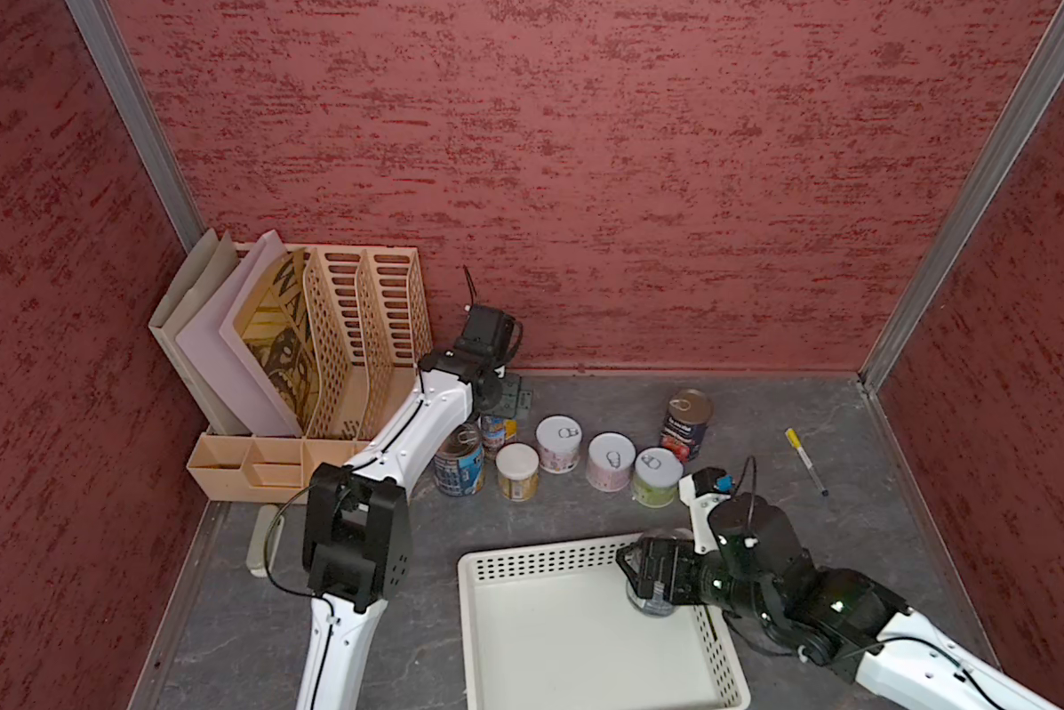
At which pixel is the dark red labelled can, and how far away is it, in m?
(690, 408), 1.039 m
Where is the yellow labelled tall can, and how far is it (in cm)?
(500, 428), 104.1 cm
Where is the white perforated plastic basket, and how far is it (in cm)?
(558, 649), 90.1 cm
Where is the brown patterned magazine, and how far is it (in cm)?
(274, 323), 98.4 cm
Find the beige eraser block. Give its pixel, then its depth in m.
(260, 546), 0.941 m
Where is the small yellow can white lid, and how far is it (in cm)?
(517, 463), 101.3 cm
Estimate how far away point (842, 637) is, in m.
0.517
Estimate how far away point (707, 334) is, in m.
1.198
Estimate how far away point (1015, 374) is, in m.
0.907
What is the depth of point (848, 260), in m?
1.076
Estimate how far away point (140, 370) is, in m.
0.911
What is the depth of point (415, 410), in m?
0.690
